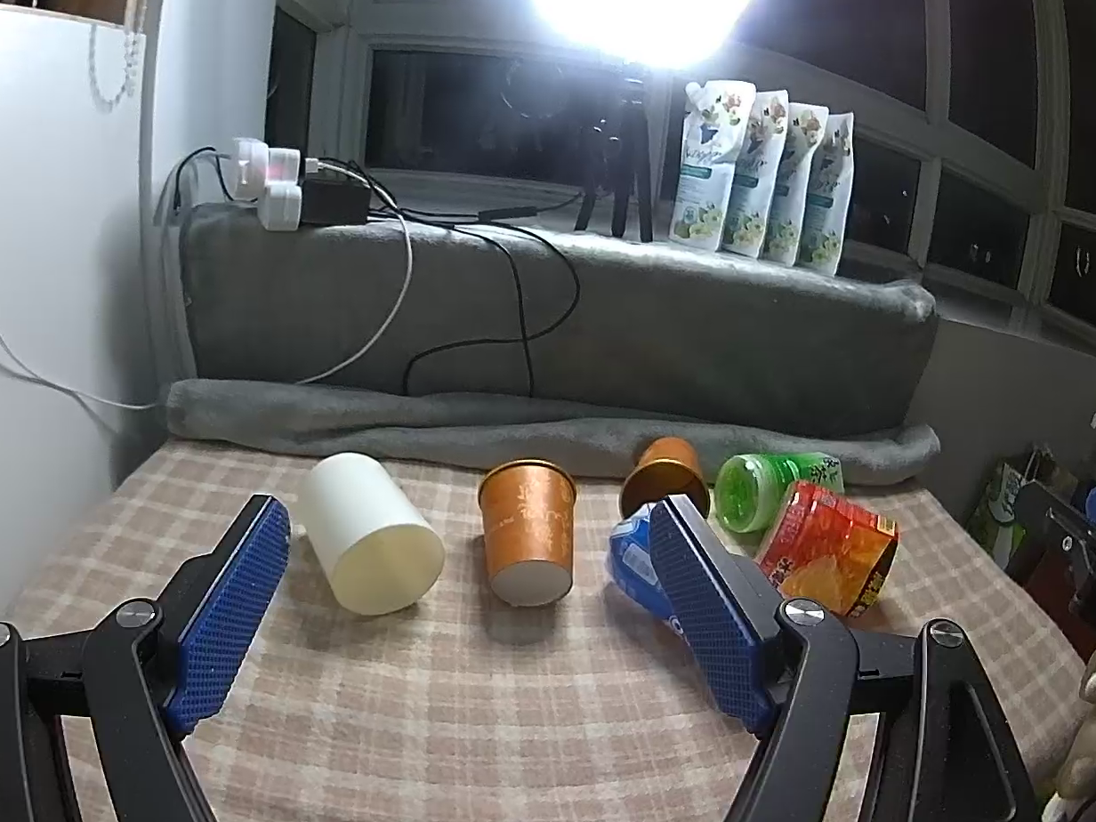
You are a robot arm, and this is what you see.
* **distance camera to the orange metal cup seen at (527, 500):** 35 cm
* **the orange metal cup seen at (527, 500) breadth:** 6 cm
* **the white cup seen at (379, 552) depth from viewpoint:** 30 cm
